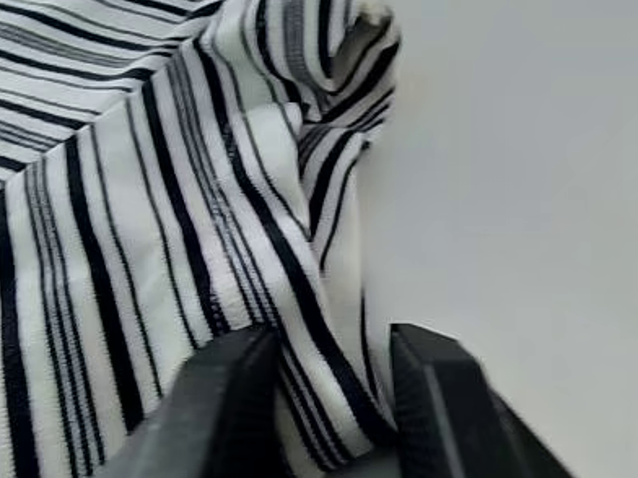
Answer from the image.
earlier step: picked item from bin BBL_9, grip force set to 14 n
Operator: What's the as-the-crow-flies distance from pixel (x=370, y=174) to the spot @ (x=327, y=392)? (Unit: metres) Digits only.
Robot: 0.055
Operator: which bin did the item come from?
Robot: bin BBL_9
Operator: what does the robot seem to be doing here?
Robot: it seems to be gripping or handling a piece of cloth.
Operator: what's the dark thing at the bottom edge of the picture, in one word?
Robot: gripper
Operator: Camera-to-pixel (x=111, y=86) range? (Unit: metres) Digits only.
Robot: 0.147
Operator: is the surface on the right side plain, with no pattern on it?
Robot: yes, it's plain
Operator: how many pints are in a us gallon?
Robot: 8 pints
